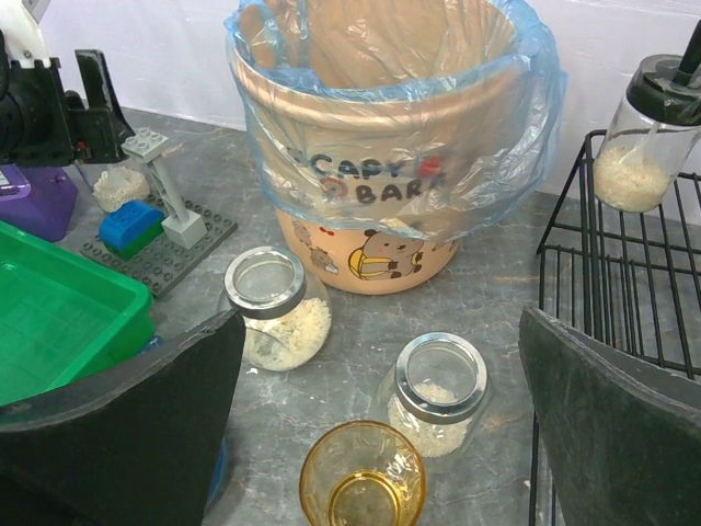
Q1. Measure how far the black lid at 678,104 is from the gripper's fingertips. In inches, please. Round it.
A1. 12 in

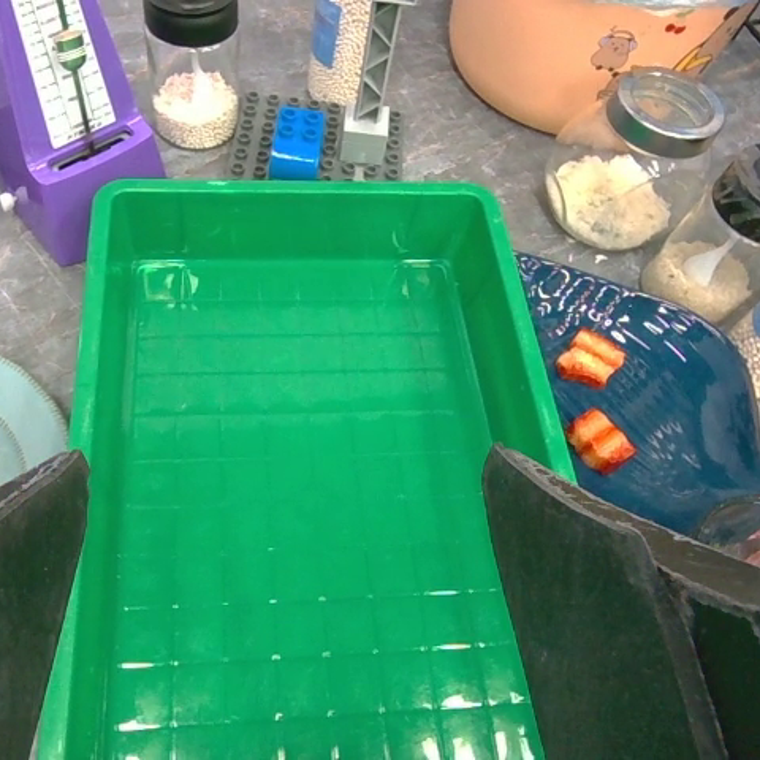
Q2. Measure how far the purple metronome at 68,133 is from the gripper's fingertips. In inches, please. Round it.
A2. 13 in

